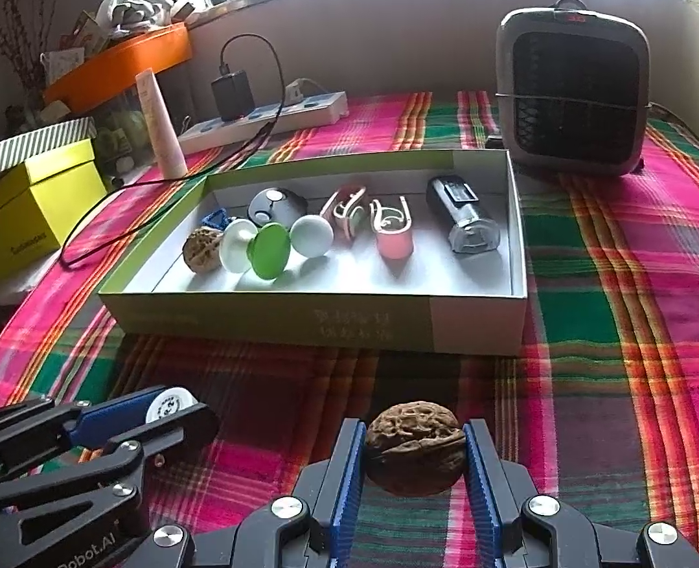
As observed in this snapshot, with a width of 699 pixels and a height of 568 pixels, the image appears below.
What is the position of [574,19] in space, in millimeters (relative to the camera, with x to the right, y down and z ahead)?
(147, -196, 203)

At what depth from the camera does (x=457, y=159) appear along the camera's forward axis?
0.25m

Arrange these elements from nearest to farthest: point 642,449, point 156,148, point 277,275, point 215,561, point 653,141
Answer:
1. point 215,561
2. point 642,449
3. point 277,275
4. point 653,141
5. point 156,148

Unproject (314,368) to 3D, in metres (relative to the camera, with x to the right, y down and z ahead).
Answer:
(-0.017, 0.039, 0.183)

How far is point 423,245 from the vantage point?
233mm

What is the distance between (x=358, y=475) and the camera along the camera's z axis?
9.9 cm

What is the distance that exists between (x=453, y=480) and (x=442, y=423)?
0.055ft

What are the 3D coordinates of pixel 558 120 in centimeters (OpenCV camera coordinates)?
(14.8, -12.6, 24.7)

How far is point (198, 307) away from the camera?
0.19 meters

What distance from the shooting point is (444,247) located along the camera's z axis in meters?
0.23

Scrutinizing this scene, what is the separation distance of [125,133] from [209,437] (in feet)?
2.02

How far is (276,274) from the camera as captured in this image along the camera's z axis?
0.776 feet

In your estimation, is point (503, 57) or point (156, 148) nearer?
point (503, 57)

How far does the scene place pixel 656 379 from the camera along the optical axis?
13.2 centimetres

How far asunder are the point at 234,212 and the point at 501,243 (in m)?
0.21

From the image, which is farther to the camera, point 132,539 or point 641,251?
point 641,251

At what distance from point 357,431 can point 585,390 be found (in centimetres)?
10.0

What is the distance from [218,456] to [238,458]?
0.01 metres

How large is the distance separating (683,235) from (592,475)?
193mm

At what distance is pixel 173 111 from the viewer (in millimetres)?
640

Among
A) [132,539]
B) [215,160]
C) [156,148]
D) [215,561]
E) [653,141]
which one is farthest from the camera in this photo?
[215,160]

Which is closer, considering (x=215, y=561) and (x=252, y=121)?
(x=215, y=561)

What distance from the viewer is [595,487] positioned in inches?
4.27
